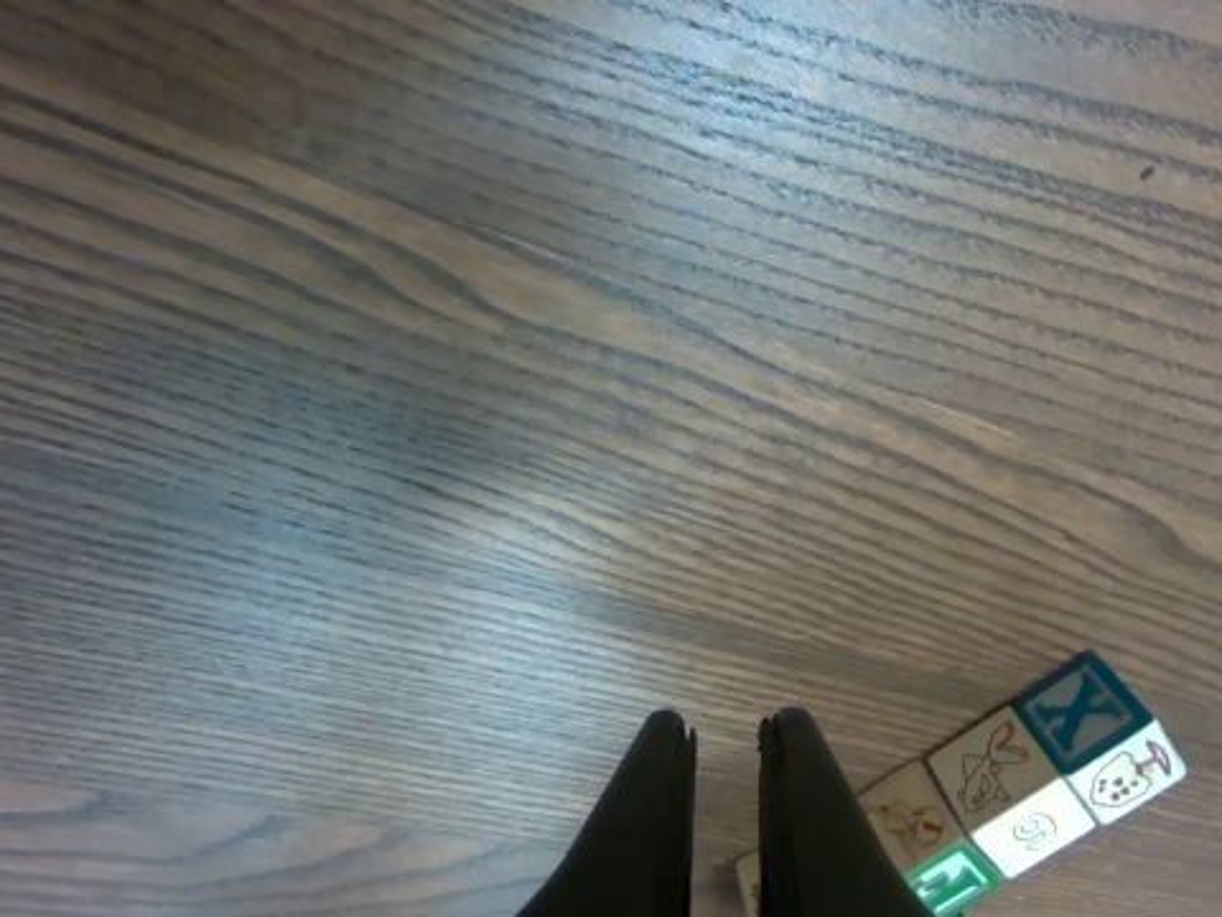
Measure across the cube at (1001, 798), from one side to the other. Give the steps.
Actual span ≈ 3.0 cm
Edge pixels: (965, 824), (1053, 763)
Span in pixels = √((1053 - 965)² + (824 - 763)²) = 107 px
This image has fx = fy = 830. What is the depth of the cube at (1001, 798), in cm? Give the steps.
Depth = focal length × actual span / span in pixels = 830 × 3.0 / 107 = 23.3 cm
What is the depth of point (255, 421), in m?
0.167
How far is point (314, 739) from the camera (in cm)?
20.6
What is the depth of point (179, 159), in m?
0.144
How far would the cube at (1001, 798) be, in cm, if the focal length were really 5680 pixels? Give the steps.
Depth = focal length × actual span / span in pixels = 5680 × 3.0 / 107 = 159.3 cm
